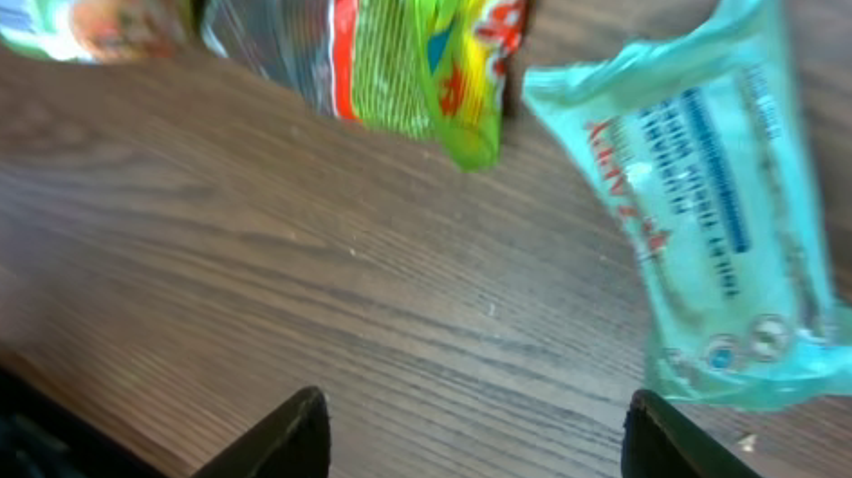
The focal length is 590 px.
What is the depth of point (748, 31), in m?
0.163
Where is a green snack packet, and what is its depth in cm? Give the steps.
Location: (672, 119)
Edges: (650, 42), (803, 400)
Size in the image = √((803 - 650)² + (400 - 42)²) = 389 px
Real size ≈ 11.6 cm
Depth = focal length · real size / size in the image = 590 · 11.6 / 389 = 17.6 cm
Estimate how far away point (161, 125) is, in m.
0.292
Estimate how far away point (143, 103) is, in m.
0.294
